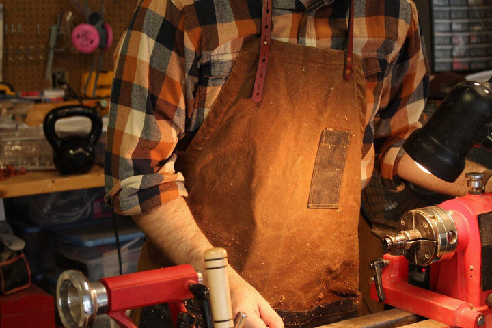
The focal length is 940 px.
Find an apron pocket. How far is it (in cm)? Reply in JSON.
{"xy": [329, 169], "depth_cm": 212.0}
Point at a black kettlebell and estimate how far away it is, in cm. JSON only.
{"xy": [73, 144], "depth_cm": 295.3}
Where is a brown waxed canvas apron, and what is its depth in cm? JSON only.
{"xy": [283, 180], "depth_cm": 207.3}
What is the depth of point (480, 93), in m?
1.826
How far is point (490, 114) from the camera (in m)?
1.828
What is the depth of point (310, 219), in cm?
211.1
